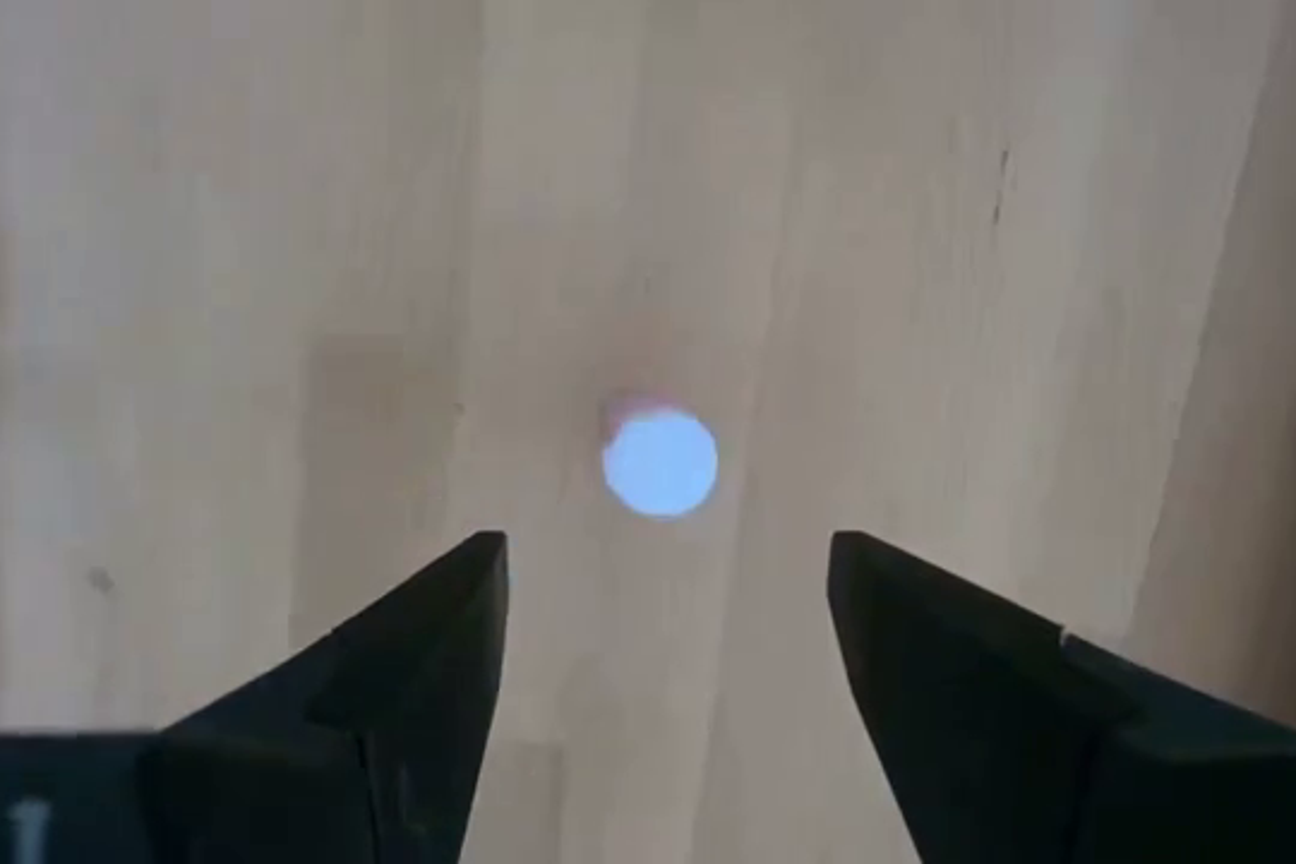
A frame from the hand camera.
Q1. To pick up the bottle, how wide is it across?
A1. Roughly 2.9cm.

